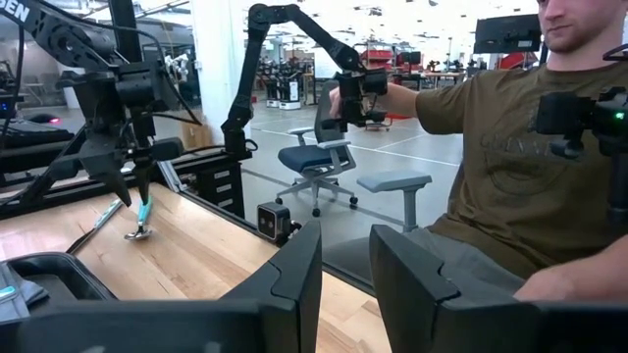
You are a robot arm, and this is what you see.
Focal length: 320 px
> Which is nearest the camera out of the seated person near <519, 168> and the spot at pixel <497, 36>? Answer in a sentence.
The seated person near <519, 168> is closest.
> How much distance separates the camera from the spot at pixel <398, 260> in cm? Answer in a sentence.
It's 7.8 centimetres away.
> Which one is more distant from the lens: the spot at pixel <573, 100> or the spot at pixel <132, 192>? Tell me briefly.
Probably the spot at pixel <132, 192>.
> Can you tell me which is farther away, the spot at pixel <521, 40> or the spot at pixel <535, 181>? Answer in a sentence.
I think the spot at pixel <521, 40>.
